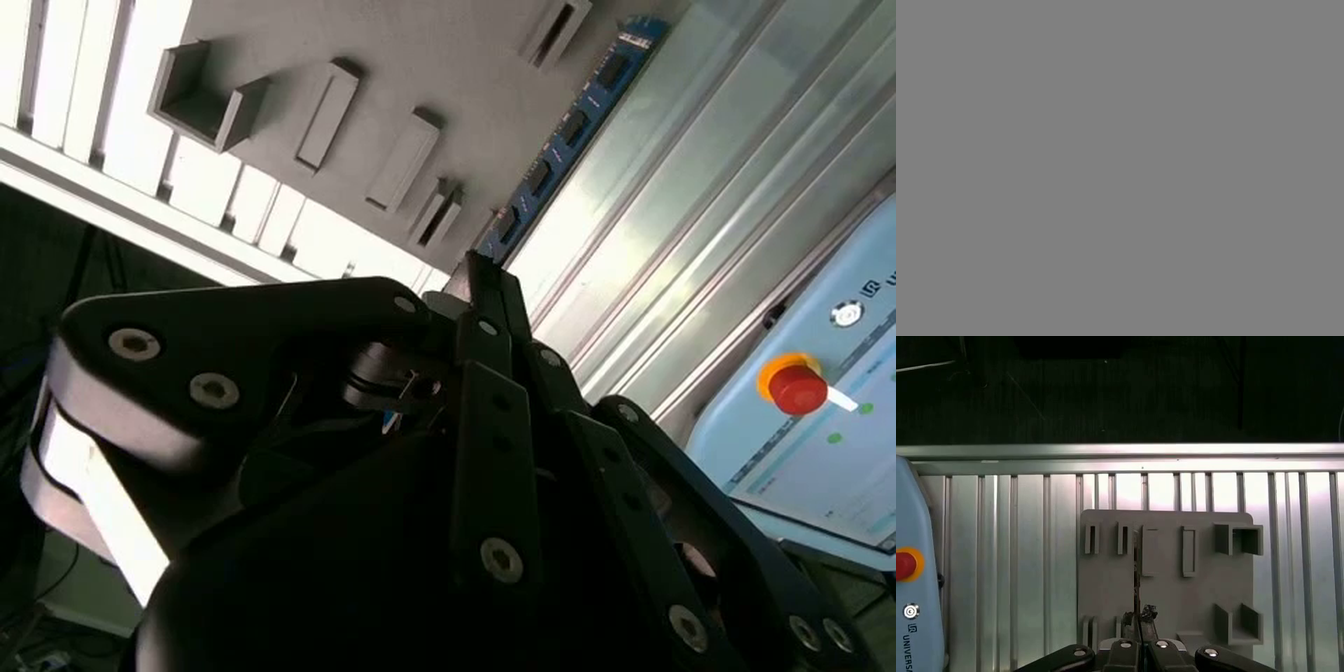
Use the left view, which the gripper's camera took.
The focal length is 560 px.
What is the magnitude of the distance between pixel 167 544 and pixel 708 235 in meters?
0.33

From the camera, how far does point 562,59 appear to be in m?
0.28

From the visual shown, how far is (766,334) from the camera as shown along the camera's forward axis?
1.094ft

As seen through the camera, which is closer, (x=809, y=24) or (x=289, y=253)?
(x=809, y=24)

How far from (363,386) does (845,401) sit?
0.36 m

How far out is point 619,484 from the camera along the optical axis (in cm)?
8.8

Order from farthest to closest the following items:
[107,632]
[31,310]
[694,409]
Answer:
[107,632] → [31,310] → [694,409]

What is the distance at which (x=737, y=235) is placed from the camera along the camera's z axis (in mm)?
325

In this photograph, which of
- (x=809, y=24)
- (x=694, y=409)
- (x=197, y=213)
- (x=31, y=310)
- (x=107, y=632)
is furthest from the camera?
(x=107, y=632)

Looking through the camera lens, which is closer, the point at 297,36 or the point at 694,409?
the point at 297,36

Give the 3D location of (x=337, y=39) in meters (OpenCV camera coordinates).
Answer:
(-0.054, -0.145, 0.273)

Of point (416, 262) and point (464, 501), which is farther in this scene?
point (416, 262)

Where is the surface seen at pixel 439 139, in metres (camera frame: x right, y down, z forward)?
(-0.004, -0.104, 0.298)

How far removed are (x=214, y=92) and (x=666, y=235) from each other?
0.27 meters

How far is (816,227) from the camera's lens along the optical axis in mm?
321

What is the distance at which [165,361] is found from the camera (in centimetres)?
7.3

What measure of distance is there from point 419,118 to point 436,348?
202mm

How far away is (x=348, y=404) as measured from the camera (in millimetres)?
108

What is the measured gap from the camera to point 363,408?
109 millimetres

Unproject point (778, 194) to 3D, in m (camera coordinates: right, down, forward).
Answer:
(0.189, -0.079, 0.312)

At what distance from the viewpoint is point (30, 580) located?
179.7cm

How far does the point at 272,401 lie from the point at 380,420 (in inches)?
1.37

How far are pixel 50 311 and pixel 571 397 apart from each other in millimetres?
1567
